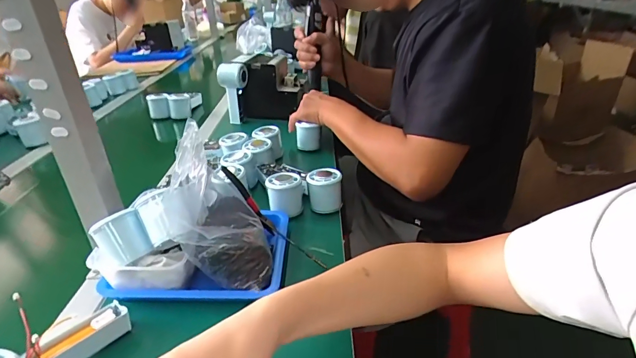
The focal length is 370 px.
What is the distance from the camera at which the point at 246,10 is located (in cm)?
251.7

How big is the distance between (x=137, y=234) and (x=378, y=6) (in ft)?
1.86

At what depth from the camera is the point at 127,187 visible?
4.514 feet

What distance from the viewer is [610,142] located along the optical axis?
1607 millimetres

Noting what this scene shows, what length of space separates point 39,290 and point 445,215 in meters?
1.04

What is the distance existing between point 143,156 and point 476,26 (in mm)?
1187

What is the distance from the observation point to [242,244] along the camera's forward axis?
0.42 metres

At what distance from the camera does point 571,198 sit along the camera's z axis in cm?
139.0

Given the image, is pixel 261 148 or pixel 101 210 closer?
pixel 101 210

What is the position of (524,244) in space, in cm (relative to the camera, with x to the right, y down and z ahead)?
(19.2, 6.1, 34.3)

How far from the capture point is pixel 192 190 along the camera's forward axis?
1.345 feet

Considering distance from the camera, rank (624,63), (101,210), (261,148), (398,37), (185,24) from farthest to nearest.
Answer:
(624,63) → (185,24) → (398,37) → (261,148) → (101,210)

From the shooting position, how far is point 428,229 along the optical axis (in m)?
0.74

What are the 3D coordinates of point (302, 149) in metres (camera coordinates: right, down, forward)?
(-0.033, -0.064, 0.805)

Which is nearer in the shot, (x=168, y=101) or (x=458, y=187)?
(x=458, y=187)

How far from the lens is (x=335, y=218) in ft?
1.95

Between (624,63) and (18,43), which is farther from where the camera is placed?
(624,63)

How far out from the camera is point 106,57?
1.58 meters

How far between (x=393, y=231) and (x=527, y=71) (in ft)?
1.31

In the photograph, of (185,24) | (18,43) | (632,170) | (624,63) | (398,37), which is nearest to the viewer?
(18,43)

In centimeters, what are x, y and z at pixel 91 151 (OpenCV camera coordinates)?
(-26.8, -3.3, 43.4)

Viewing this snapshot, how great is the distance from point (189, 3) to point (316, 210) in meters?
1.75

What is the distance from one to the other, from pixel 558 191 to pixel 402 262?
1.28 metres
